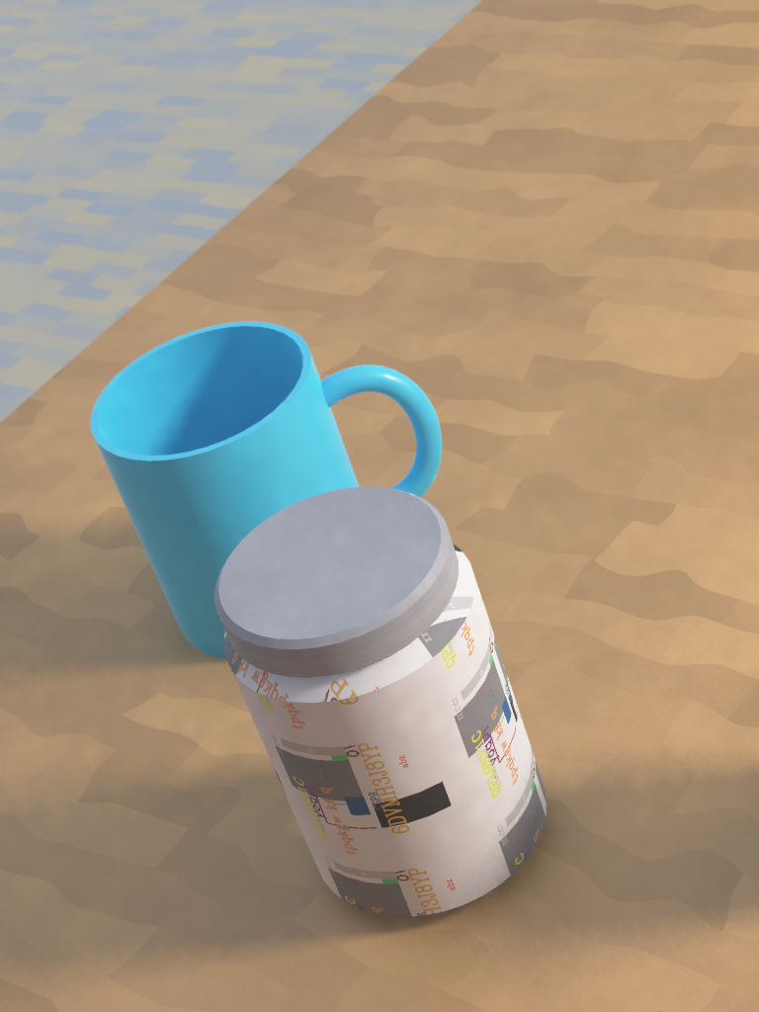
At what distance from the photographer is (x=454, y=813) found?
23.89 inches

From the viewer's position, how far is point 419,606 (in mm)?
572

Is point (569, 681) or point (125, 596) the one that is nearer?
point (569, 681)

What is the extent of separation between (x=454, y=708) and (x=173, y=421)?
0.780 feet

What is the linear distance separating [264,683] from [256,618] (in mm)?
20

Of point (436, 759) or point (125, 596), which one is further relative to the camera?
point (125, 596)

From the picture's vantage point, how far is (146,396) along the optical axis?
0.772m

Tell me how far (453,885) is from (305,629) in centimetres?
10.6

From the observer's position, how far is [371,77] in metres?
2.987

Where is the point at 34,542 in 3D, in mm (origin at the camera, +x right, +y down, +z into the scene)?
(-149, 16, 866)

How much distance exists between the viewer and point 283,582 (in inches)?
23.27

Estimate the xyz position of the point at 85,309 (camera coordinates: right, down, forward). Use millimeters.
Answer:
(-389, -260, 2665)

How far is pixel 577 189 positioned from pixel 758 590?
0.322 metres

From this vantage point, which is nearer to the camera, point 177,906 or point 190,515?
point 177,906

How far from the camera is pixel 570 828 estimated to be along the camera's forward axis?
0.648 m

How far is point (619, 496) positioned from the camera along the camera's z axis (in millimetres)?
777

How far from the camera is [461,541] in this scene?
2.568 feet
